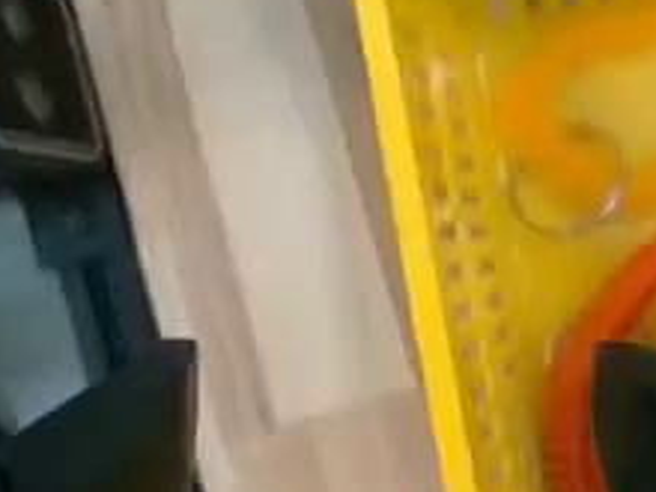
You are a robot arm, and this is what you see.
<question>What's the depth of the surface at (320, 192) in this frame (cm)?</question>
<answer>22.1 cm</answer>
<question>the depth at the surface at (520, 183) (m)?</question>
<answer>0.209 m</answer>
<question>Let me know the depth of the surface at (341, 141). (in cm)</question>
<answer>22.0 cm</answer>
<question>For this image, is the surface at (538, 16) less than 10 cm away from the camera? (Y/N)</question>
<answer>N</answer>
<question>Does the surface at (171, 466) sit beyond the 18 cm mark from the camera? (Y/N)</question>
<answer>N</answer>
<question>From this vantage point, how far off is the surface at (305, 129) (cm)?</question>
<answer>22.2 cm</answer>
